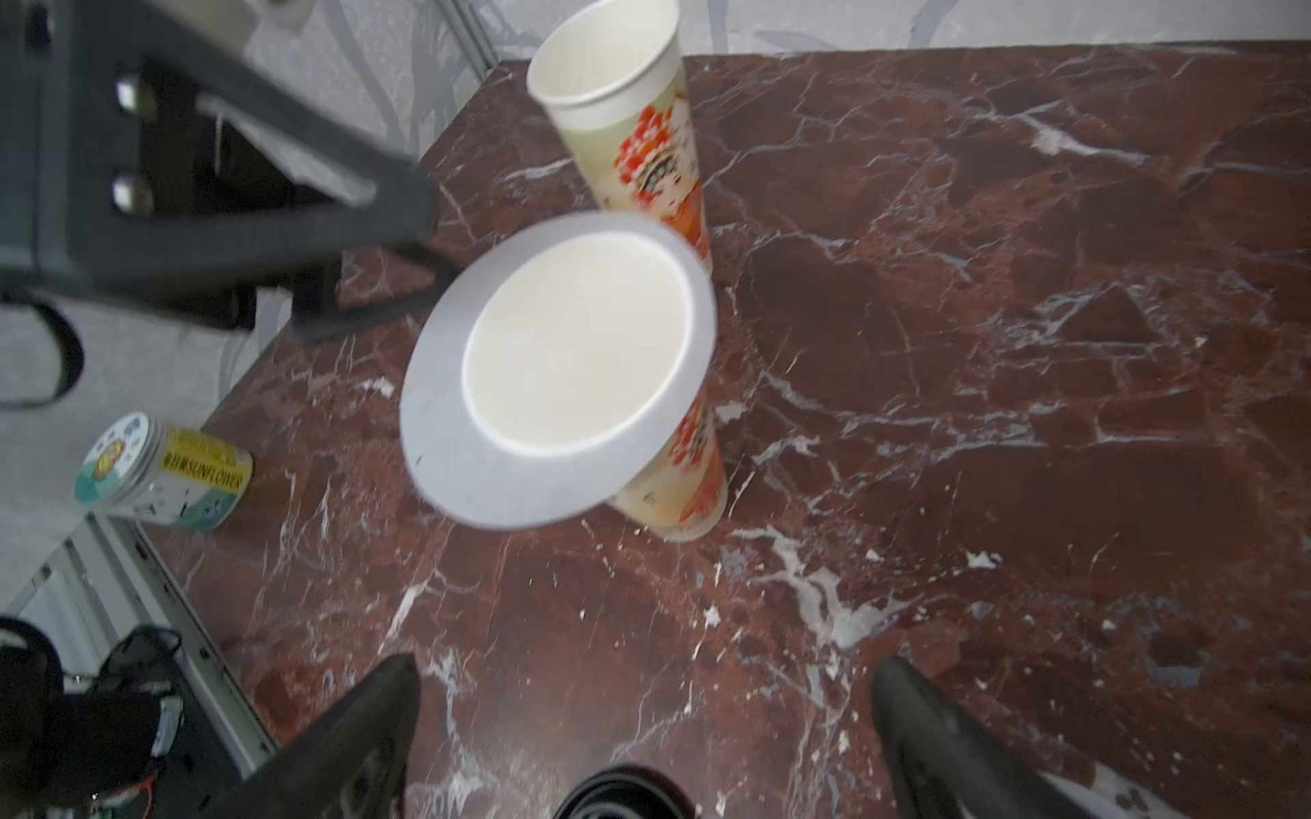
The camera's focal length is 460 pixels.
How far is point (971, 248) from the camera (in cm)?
31.5
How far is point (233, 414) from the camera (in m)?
0.513
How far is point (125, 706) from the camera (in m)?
0.329
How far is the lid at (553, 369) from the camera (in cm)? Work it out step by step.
Physical span ~ 12.0 cm
Edges: (446, 513), (662, 225)
Apparent span = sqrt((662 - 446)**2 + (513 - 225)**2) = 360 px
Depth = focal length * physical span / apparent span = 460 * 12.0 / 360 = 15.3 cm
